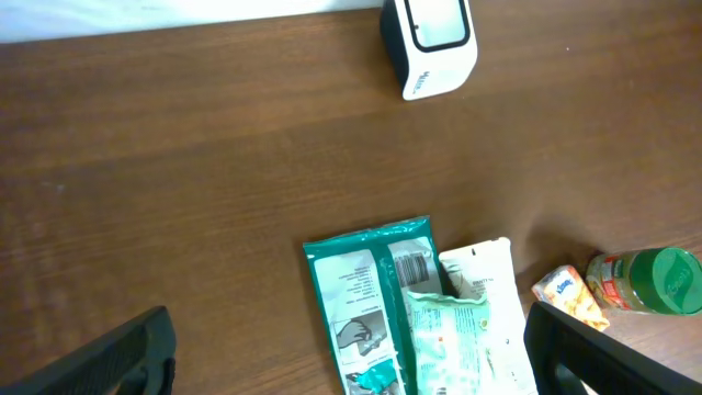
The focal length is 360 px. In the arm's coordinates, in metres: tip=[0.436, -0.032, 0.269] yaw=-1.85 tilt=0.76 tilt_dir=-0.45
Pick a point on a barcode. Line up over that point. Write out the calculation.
Barcode: at (410, 263)
Where the gripper would land: (305, 309)
Gap right in the image ≈ 0.107 m
Gap up in the image ≈ 0.047 m
Image right, in the arm's axes = (cos(yaw), sin(yaw)) = (cos(-1.85), sin(-1.85)) = (-0.276, -0.961)
Image up, in the arm's axes = (-sin(yaw), cos(yaw)) = (0.961, -0.276)
Move = gap right × image right + gap up × image up = 0.107 × (-0.276, -0.961) + 0.047 × (0.961, -0.276) = (0.016, -0.116) m
New position = tip + move = (0.436, -0.032) + (0.016, -0.116) = (0.452, -0.148) m
Distance to move = √(0.016² + (-0.116)²) = 0.117 m
Lined up already (within 0.02 m)? 0.117 ≥ 0.02, so no
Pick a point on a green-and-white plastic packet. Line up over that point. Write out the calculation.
Green-and-white plastic packet: at (374, 263)
Where the gripper would land: (305, 309)
Gap right in the image ≈ 0.067 m
Gap up in the image ≈ 0.046 m
Image right, in the arm's axes = (cos(yaw), sin(yaw)) = (cos(-1.85), sin(-1.85)) = (-0.276, -0.961)
Image up, in the arm's axes = (-sin(yaw), cos(yaw)) = (0.961, -0.276)
Move = gap right × image right + gap up × image up = 0.067 × (-0.276, -0.961) + 0.046 × (0.961, -0.276) = (0.026, -0.077) m
New position = tip + move = (0.436, -0.032) + (0.026, -0.077) = (0.462, -0.109) m
Distance to move = √(0.026² + (-0.077)²) = 0.081 m
Lined up already (within 0.02 m)? 0.081 ≥ 0.02, so no
